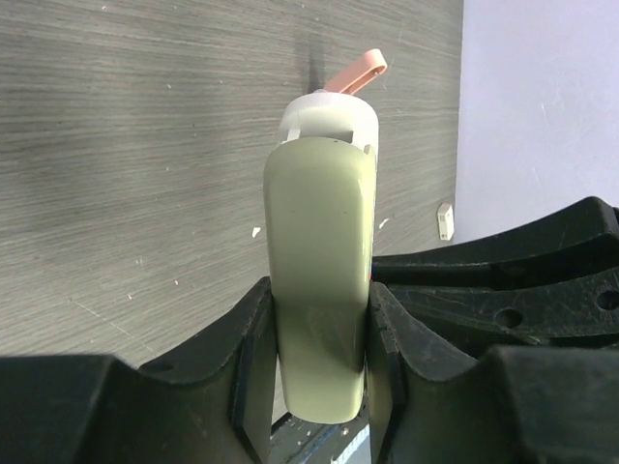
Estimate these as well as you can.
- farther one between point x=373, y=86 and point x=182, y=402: point x=373, y=86
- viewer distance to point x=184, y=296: 0.302 meters
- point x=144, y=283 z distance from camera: 0.276 meters
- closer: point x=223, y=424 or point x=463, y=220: point x=223, y=424
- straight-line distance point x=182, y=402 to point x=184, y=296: 0.261 meters
